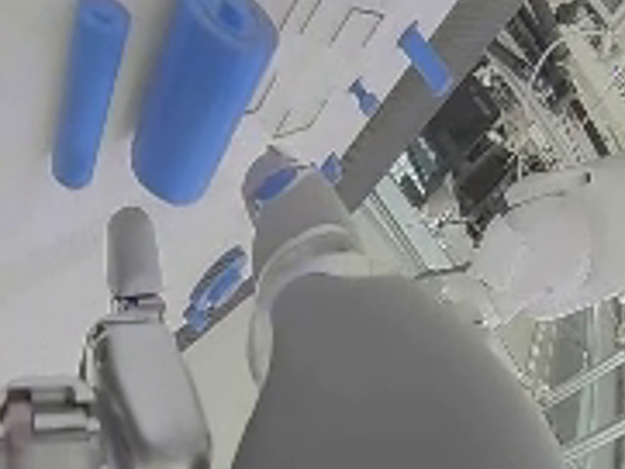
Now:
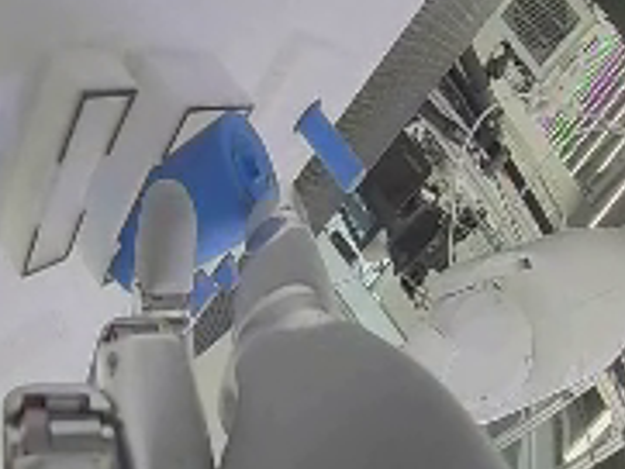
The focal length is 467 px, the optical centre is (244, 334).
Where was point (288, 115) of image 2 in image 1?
[396, 29]
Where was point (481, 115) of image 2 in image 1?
[546, 52]
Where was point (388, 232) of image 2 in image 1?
[454, 175]
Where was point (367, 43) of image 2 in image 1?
out of view
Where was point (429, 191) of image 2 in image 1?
[497, 133]
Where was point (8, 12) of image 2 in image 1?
out of view
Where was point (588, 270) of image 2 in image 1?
out of view
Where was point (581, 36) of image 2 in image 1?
out of view
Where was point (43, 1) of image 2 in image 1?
out of view
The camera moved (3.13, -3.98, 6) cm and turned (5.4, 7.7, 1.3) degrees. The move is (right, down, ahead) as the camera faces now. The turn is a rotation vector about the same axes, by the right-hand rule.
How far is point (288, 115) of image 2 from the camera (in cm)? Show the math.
In image 1: (396, 29)
Lens distortion: too large to triangulate
Depth ≈ 23.3 cm
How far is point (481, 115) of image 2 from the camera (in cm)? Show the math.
In image 1: (546, 52)
Lens distortion: too large to triangulate
Depth ≈ 65.9 cm
